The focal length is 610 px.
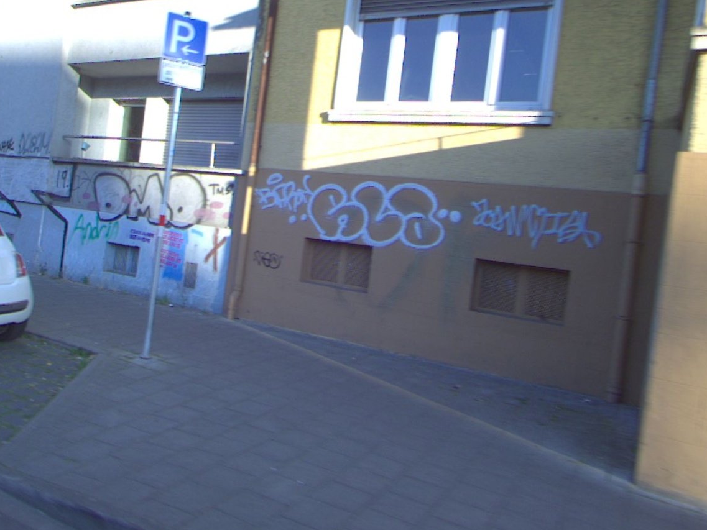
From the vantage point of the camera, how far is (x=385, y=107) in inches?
322

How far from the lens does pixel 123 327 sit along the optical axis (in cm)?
699

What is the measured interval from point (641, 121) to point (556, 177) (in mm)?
962

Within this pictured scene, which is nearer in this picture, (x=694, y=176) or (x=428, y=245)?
(x=694, y=176)

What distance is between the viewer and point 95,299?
29.0 ft

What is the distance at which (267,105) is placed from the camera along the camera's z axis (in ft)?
28.5

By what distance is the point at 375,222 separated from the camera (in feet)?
26.1

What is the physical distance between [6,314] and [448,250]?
4.91m

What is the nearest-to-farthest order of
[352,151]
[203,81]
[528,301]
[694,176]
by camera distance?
[694,176] < [203,81] < [528,301] < [352,151]

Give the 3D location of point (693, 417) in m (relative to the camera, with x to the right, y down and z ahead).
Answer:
(2.16, 0.94, 4.36)

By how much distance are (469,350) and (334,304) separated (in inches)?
70.3

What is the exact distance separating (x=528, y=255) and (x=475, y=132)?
1.54 meters

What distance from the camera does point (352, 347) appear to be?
25.9 ft

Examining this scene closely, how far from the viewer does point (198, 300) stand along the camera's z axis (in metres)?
9.10

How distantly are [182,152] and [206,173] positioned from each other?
211cm

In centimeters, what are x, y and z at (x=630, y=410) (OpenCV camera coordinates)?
(267, 136, 653)

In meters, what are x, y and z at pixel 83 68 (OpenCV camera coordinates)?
(-4.94, -3.49, 10.59)

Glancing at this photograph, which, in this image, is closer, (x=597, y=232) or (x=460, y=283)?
(x=597, y=232)

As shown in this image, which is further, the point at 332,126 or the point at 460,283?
the point at 332,126

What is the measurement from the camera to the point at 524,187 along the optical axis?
7243 mm

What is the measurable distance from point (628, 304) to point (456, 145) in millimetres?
2509

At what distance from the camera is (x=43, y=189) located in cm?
1049

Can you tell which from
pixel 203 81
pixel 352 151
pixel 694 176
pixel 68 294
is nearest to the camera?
pixel 694 176
